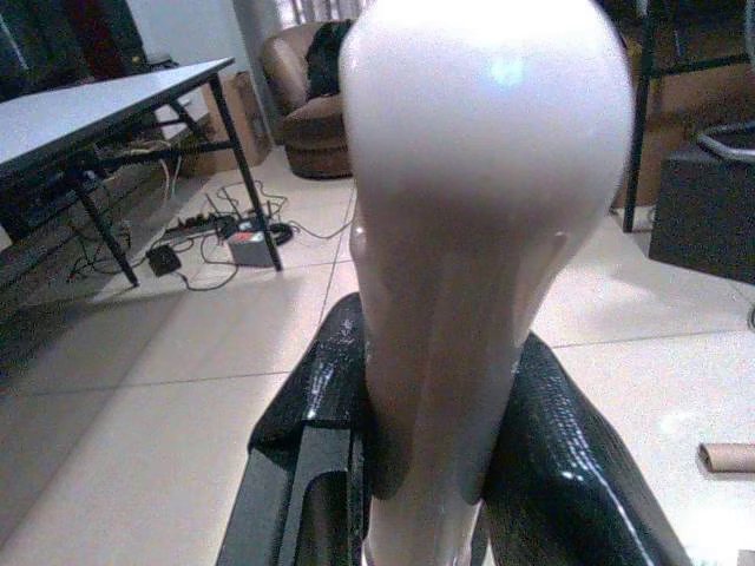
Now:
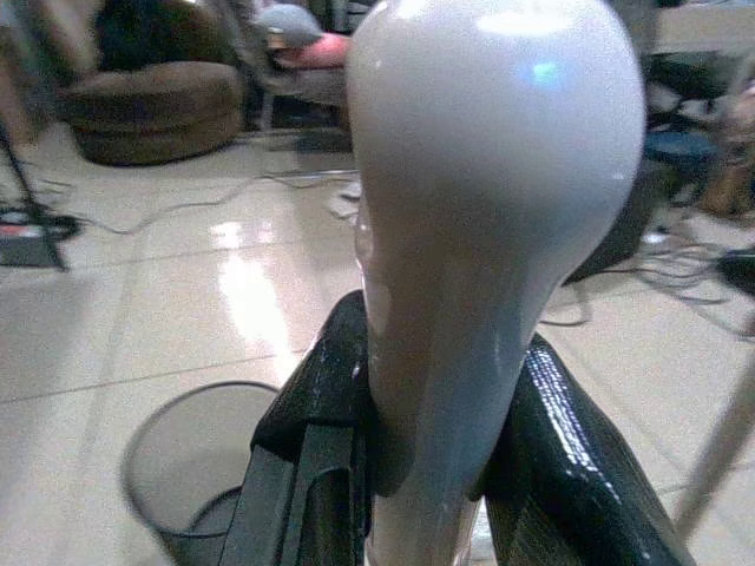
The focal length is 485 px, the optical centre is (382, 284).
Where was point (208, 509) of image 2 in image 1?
hidden
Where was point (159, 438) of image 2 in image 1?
hidden
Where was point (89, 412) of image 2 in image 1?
hidden
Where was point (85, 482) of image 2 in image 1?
hidden
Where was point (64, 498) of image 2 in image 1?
hidden
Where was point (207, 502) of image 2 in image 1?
hidden
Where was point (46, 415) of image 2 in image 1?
[263, 391]
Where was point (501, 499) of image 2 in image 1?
on the gripper
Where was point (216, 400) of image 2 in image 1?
hidden
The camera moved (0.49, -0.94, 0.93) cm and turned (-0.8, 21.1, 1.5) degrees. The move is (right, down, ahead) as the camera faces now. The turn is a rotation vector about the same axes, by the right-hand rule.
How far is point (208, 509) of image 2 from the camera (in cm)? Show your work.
Match in image 1: hidden, so can't triangulate
Estimated depth ≈ 77.4 cm
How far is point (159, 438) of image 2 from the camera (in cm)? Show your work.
Match in image 1: hidden, so can't triangulate
Estimated depth ≈ 65.2 cm
